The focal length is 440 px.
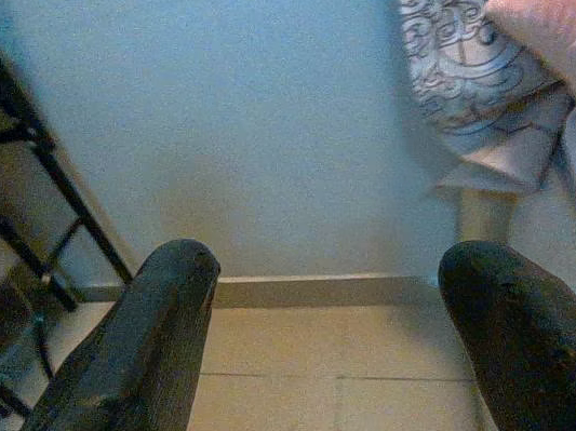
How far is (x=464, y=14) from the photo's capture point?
0.416m

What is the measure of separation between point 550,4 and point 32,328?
3.673 ft

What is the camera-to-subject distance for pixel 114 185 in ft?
2.812

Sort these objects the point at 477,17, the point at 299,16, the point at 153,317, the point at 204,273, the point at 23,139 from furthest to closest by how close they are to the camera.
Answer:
the point at 23,139 → the point at 299,16 → the point at 477,17 → the point at 204,273 → the point at 153,317

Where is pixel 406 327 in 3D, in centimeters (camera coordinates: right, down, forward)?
(24.2, 23.0, 88.3)

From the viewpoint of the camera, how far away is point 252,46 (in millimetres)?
640

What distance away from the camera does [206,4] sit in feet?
2.018

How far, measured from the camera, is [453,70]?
0.435 m

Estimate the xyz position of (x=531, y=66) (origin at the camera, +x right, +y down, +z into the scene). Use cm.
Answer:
(22.6, -13.8, 40.1)

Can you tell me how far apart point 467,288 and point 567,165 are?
38.4 centimetres

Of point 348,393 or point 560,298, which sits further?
point 348,393

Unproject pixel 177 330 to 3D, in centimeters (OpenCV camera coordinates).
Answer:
(-1.8, 1.9, 7.4)

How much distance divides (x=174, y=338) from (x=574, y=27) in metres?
0.357

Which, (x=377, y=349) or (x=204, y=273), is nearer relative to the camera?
(x=204, y=273)

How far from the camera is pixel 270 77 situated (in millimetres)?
665

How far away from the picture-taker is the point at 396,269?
0.866 m

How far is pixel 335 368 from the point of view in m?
0.851

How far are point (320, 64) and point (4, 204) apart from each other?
73.1 centimetres

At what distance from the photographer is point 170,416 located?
0.236ft

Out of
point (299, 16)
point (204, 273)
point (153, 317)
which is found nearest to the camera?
point (153, 317)

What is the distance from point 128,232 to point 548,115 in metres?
0.797

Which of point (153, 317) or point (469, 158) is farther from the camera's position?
point (469, 158)
